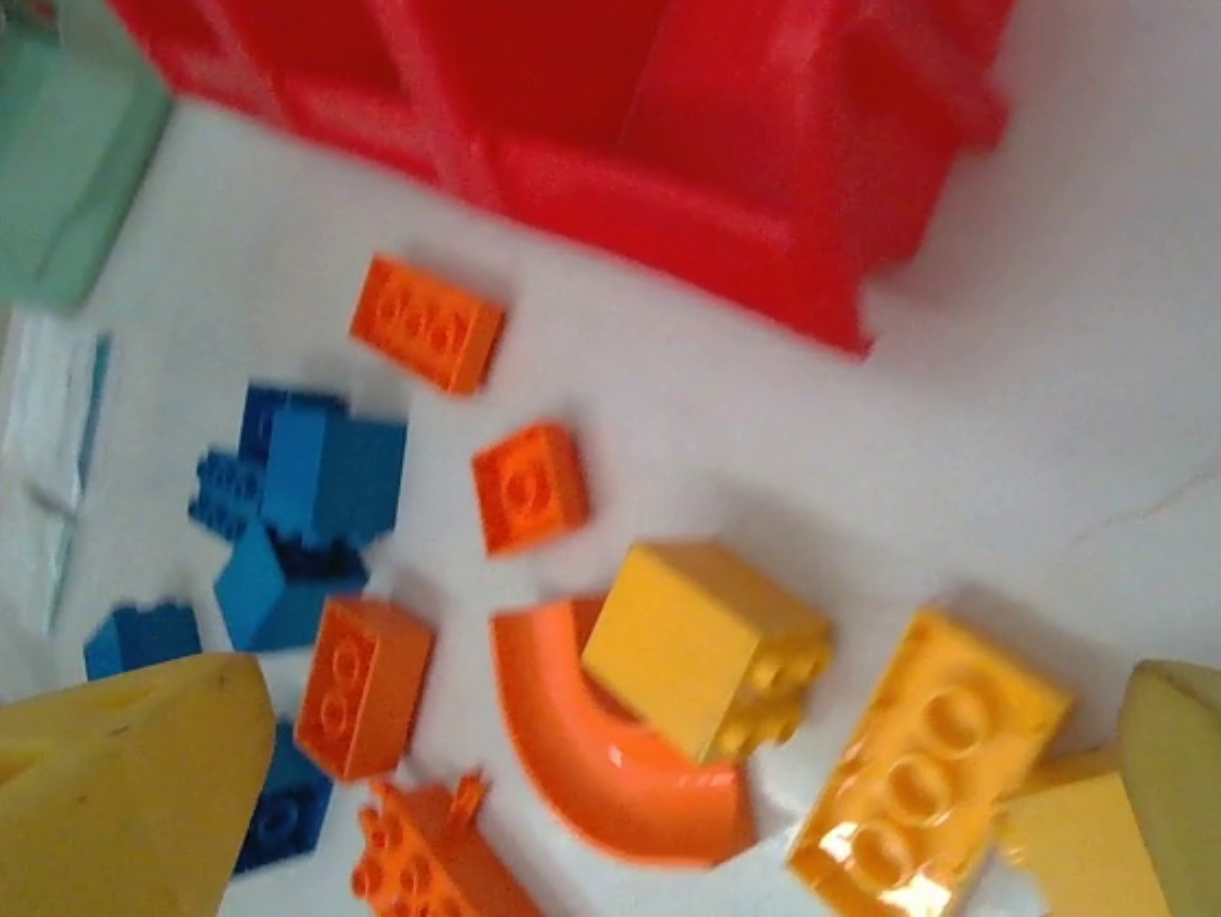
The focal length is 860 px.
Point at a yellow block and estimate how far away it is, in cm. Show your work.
Pixel: (701, 646)
Edge pixels: (613, 589), (799, 715)
Apparent span = √((799 − 613)² + (715 − 589)²) = 225 px
Physical span ≈ 4.9 cm
Distance = focal length × physical span ÷ apparent span = 860 × 4.9 ÷ 225 = 18.7 cm
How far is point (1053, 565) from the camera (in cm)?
16.8
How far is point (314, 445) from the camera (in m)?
0.274
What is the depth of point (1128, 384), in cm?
16.4
